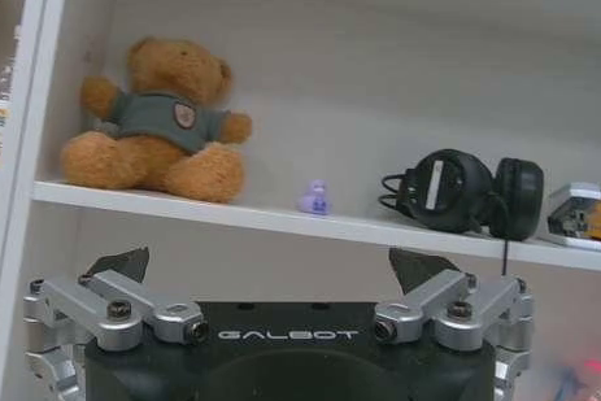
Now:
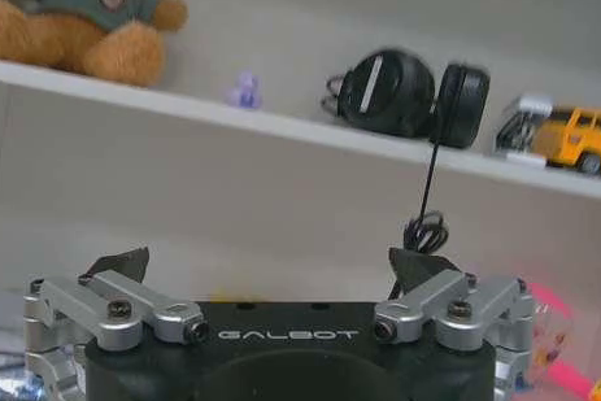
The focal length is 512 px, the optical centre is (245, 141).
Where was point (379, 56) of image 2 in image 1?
[438, 157]
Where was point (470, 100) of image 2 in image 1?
[528, 193]
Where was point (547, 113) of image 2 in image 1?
[598, 198]
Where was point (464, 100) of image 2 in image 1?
[522, 194]
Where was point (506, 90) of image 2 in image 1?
[545, 171]
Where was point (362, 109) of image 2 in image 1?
[428, 208]
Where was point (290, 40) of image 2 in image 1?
[340, 140]
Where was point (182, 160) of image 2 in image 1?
[246, 259]
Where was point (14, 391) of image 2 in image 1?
out of view
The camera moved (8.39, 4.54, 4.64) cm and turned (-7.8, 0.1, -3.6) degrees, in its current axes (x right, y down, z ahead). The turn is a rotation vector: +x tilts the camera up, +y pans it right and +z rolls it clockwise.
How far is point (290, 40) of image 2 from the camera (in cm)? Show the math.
In image 1: (340, 140)
Lens distortion: small
With the camera's turn undone = (340, 140) rotated by (7.8, -0.1, 3.6) degrees = (342, 76)
Shift in x = 342 - 290 = 52 px
Pixels from centre = 342 - 245 = 97 px
Depth = (focal length * move right - pixels from centre * move ahead) / shift = (512 * 8.39 - 97 * 4.64) / 52 = (4295.68 - 450.08) / 52 = 3845.6 / 52 = 74.0 cm
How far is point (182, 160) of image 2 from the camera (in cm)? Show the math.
In image 1: (246, 259)
Lens distortion: small
With the camera's turn undone = (246, 259) rotated by (7.8, -0.1, 3.6) degrees = (240, 187)
Shift in x = 240 - 182 = 58 px
Pixels from centre = 240 - 245 = -5 px
Depth = (focal length * move right - pixels from centre * move ahead) / shift = (512 * 8.39 - (-5) * 4.64) / 58 = (4295.68 - (-23.2)) / 58 = 4318.88 / 58 = 74.5 cm
